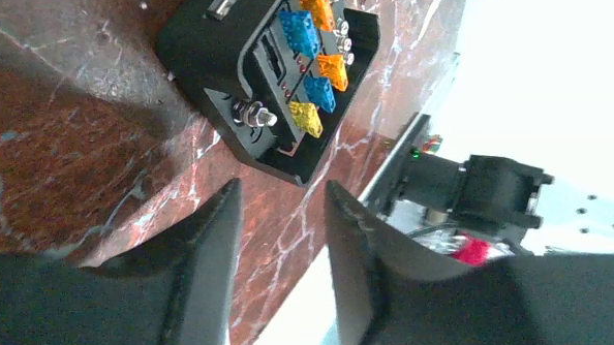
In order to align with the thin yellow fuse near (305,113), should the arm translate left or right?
right
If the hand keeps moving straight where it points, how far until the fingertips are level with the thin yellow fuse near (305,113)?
2.3 centimetres
